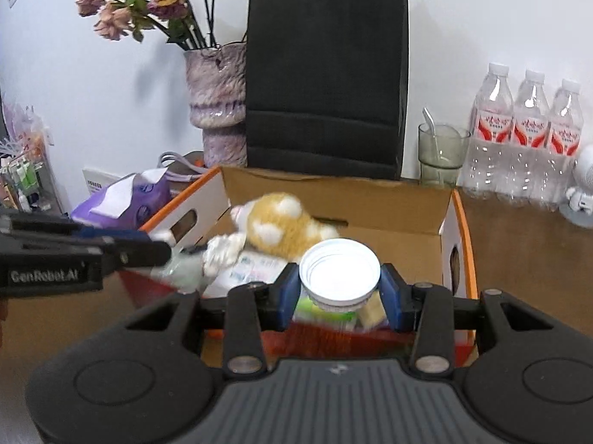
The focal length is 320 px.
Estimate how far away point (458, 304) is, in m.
0.093
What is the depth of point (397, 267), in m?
0.360
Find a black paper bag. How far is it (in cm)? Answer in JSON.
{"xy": [328, 59], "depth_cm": 43.1}
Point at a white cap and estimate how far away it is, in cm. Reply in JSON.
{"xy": [497, 69], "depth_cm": 41.6}
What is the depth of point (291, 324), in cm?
21.2
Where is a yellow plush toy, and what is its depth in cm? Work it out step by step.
Pixel: (275, 224)
Endpoints: (262, 251), (300, 203)
Span in the image = sqrt((300 - 262)**2 + (251 - 203)**2) = 61 px
Actual span ~ 6.0 cm
Depth = focal length * actual span / span in the image = 320 * 6.0 / 61 = 31.5 cm
